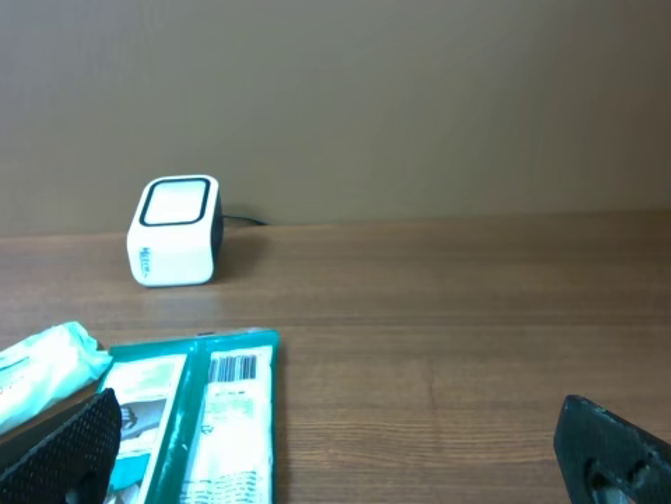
<question>find the forward offset of the green pouch from the fingertips along the gripper's pointing direction
Use cm. No need to be exact. Spell it out.</question>
<answer>Nineteen centimetres.</answer>
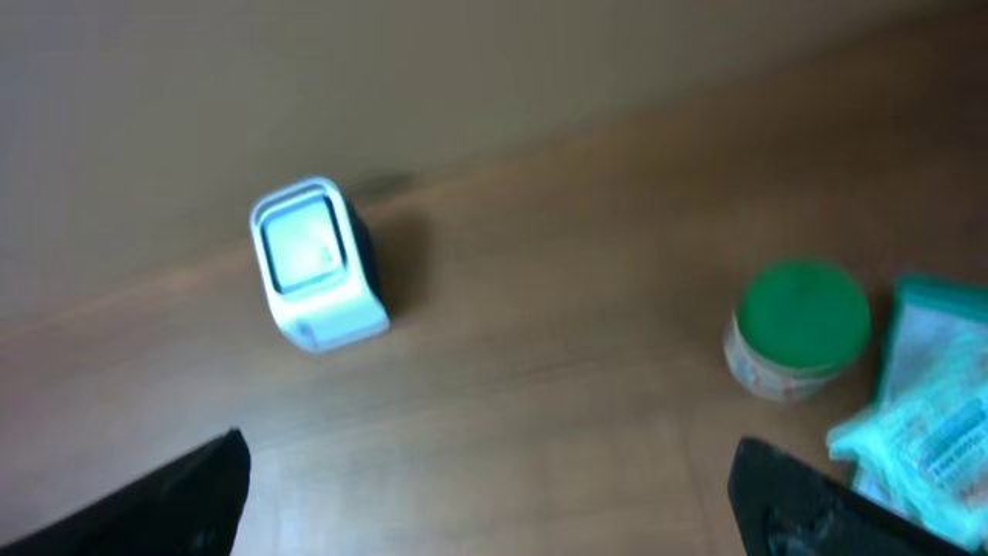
<question>find the forward offset of the green-lidded jar from the fingertips along the gripper's pointing direction
Use cm. No need to be exact. Spell it out.</question>
<answer>Eighteen centimetres.</answer>
